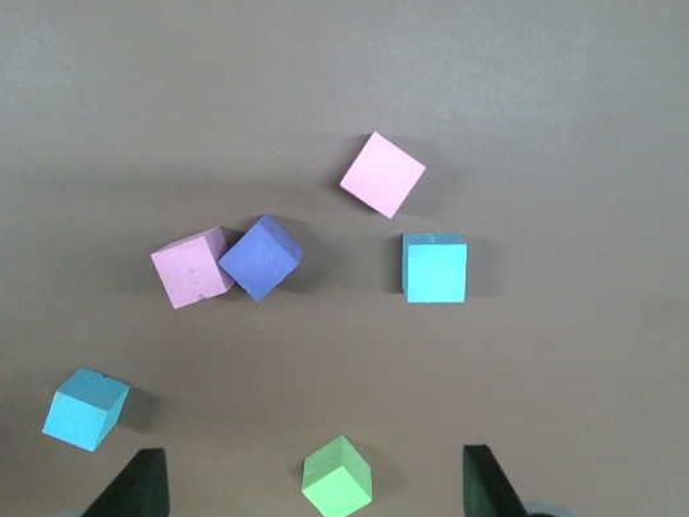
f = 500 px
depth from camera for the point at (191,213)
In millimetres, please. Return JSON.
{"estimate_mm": 555}
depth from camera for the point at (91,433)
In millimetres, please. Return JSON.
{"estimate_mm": 561}
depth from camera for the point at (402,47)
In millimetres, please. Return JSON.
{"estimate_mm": 506}
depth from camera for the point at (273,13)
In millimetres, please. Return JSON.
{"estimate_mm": 502}
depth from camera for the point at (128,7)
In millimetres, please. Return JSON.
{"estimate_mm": 505}
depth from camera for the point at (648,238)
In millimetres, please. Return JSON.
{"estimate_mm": 546}
